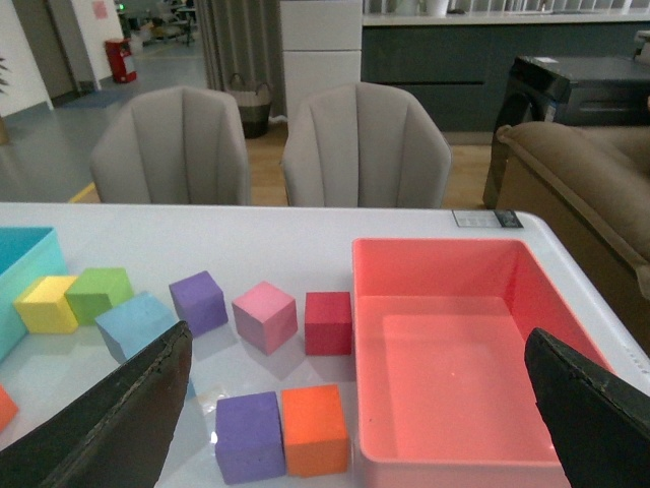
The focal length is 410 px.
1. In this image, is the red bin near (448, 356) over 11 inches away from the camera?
yes
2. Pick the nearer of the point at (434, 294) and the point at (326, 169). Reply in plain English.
The nearer to the camera, of the point at (434, 294) and the point at (326, 169), is the point at (434, 294).
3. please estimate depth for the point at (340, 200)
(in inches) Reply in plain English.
The point at (340, 200) appears at a camera distance of 46.1 inches.
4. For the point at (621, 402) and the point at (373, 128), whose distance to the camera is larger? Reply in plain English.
Of the point at (621, 402) and the point at (373, 128), the one sitting further away is the point at (373, 128).
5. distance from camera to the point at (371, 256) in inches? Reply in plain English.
The point at (371, 256) is at a depth of 23.6 inches.
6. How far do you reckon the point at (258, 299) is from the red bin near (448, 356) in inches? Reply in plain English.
The 3D distance between the point at (258, 299) and the red bin near (448, 356) comes to 10.4 inches.
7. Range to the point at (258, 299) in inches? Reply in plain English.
The point at (258, 299) is at a depth of 21.5 inches.
